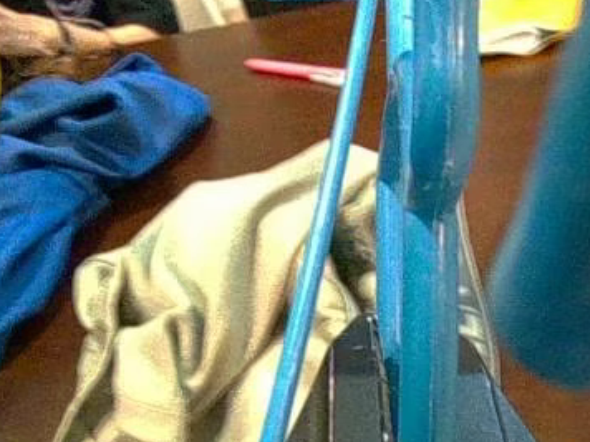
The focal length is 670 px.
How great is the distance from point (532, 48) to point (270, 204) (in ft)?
0.879

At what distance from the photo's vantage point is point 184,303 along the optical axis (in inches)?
9.46

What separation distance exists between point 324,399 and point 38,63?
31.50 inches

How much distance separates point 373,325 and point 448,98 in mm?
45

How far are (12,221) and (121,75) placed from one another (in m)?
0.169

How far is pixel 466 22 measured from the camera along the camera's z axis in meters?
0.064

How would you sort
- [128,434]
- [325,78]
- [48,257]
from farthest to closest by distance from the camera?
[325,78] → [48,257] → [128,434]

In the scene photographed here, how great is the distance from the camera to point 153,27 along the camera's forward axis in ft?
3.502

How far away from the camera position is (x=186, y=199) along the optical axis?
291 millimetres

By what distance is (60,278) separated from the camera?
366mm

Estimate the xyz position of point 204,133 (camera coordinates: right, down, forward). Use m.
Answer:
(-0.066, -0.064, 0.505)

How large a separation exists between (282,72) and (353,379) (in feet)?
1.639

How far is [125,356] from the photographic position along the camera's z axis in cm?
23.8

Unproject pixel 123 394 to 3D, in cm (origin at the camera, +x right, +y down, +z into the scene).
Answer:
(-5.7, 5.8, 22.8)

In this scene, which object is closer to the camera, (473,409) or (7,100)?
(473,409)

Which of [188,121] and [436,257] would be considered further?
[188,121]

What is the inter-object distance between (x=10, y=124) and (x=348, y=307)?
11.35 inches

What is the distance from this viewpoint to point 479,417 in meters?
0.076

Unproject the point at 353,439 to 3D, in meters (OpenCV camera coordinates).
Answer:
(0.007, 0.025, 0.075)

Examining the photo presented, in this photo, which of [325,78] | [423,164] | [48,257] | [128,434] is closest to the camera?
[423,164]

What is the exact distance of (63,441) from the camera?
9.29 inches

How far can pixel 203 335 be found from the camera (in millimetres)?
231

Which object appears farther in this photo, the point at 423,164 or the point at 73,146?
the point at 73,146
